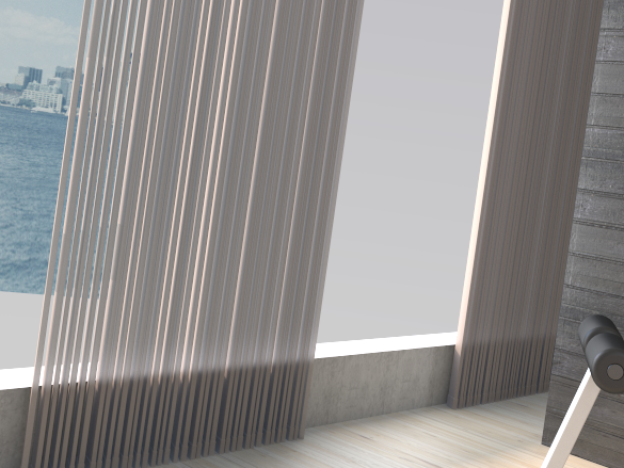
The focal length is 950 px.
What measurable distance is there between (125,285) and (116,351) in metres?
0.19

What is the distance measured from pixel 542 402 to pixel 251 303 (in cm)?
192

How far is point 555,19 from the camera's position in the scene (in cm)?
423

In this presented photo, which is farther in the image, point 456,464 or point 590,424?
point 590,424

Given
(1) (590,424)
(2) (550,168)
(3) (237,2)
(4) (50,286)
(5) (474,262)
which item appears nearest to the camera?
(4) (50,286)

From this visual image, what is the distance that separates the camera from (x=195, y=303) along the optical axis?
2.96 metres

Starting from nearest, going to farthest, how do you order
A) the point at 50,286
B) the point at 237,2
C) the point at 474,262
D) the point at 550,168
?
the point at 50,286
the point at 237,2
the point at 474,262
the point at 550,168

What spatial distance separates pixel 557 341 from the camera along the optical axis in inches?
146

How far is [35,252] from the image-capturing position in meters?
31.5

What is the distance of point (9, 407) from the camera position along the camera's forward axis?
2.65m

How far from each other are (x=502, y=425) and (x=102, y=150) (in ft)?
7.08

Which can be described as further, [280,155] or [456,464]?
[456,464]

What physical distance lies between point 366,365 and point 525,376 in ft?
3.64

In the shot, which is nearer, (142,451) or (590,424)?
(142,451)

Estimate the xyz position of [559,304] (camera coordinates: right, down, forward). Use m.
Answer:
(1.22, 0.34, 4.64)

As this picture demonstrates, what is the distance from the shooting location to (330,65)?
3.22 meters

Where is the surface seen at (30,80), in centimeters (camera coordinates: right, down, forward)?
(-913, -499, 3072)

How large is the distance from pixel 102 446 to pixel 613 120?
2.18 metres

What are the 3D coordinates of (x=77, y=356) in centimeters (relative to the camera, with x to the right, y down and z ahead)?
(-65, 34, 268)

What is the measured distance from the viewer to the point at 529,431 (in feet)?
12.9

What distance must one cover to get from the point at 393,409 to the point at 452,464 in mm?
593

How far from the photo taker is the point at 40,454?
8.68 feet

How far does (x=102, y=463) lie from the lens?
2.85m
